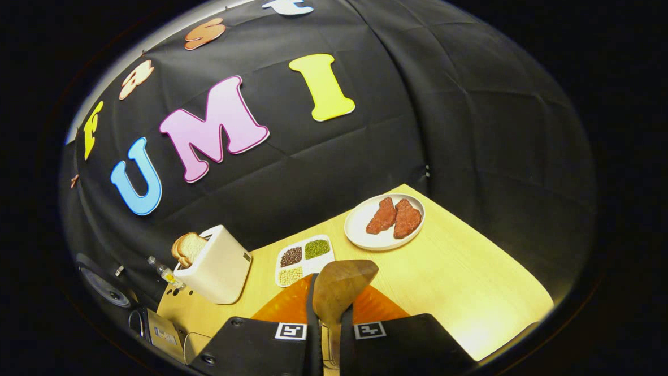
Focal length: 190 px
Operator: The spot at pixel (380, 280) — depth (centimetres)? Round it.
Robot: 28
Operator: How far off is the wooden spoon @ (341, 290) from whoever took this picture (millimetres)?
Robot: 77
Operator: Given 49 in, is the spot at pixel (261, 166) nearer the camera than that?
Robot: yep
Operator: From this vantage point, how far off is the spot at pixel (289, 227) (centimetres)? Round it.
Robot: 65
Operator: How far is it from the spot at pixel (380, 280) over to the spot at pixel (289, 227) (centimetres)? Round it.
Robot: 45
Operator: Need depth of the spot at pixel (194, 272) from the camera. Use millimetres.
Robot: 269
